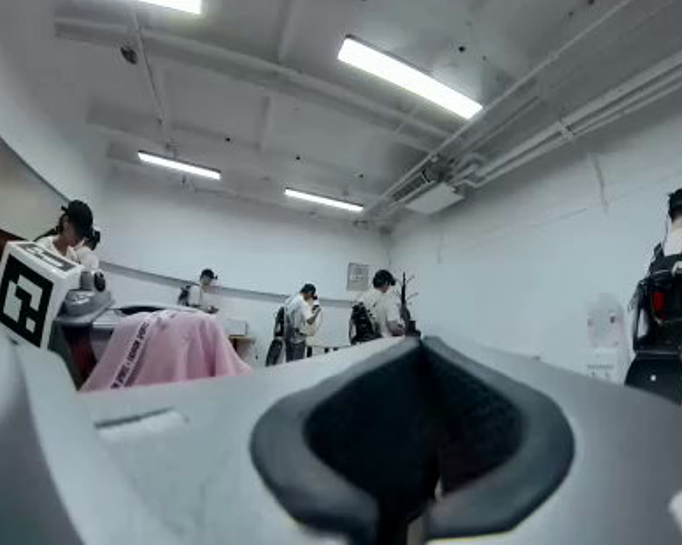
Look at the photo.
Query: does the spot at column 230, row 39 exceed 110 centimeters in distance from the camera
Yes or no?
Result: Yes
